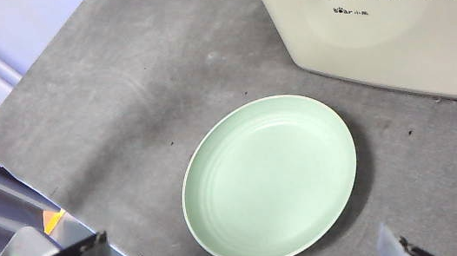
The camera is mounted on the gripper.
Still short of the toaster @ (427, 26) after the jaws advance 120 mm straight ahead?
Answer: Yep.
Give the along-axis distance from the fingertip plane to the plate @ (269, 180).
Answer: It's 27.6 cm.
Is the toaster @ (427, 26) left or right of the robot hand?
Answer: Hmm, right.
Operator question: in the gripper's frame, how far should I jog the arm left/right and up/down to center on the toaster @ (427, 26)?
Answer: It's 14.0 cm right and 6.3 cm up.
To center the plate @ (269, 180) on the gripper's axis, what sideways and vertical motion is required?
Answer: You'd move 2.4 cm right and 9.6 cm down.
